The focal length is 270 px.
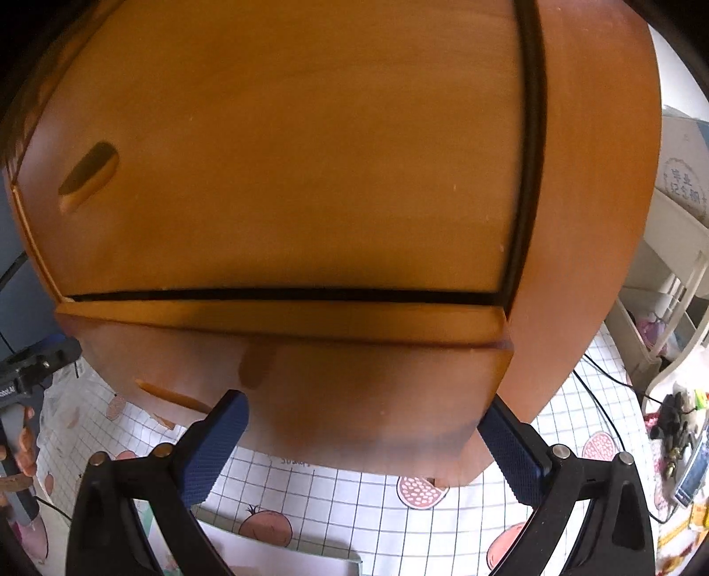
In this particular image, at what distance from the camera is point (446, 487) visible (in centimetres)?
24.2

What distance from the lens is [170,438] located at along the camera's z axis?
0.31 meters

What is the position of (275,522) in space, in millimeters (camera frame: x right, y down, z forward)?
(-90, 251, 226)

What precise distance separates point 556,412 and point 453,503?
0.624 feet

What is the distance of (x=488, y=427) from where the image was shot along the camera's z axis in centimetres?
9.8

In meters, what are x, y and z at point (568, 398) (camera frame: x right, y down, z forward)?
(0.310, 0.140, 0.287)

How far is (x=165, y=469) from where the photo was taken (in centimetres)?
5.4

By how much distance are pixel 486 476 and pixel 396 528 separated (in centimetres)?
11.8

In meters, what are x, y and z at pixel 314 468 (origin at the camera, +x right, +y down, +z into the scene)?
(-0.047, 0.197, 0.278)

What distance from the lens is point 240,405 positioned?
10.4cm

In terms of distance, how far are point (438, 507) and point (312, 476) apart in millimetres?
150

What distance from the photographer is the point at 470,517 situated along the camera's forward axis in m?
0.21

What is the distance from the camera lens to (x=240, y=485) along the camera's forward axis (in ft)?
0.85

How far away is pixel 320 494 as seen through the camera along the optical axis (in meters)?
0.25

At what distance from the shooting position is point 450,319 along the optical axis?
86 millimetres
